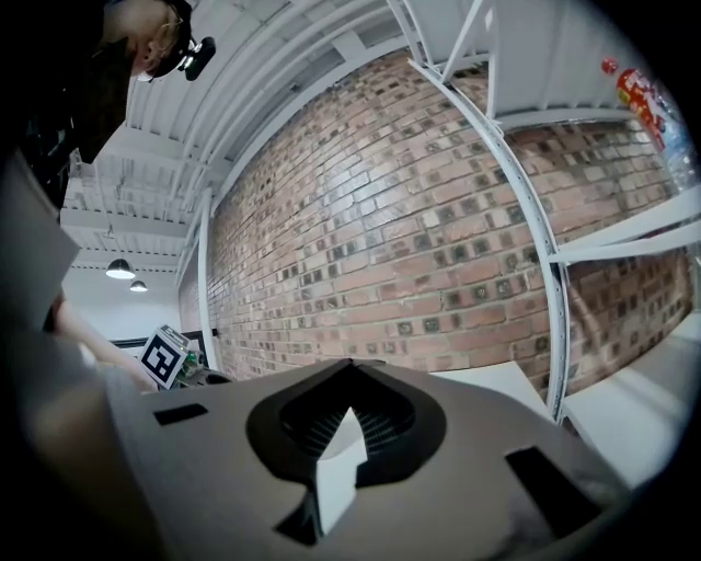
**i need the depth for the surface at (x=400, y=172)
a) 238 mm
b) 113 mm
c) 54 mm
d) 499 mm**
d)

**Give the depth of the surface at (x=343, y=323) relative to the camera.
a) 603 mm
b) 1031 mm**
a)

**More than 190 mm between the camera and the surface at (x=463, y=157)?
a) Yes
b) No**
a)

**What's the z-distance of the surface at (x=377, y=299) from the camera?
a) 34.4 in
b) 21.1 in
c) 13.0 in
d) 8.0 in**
b)

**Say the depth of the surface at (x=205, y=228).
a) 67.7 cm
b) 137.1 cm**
b)

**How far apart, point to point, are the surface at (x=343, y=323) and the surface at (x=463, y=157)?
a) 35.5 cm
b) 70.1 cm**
b)

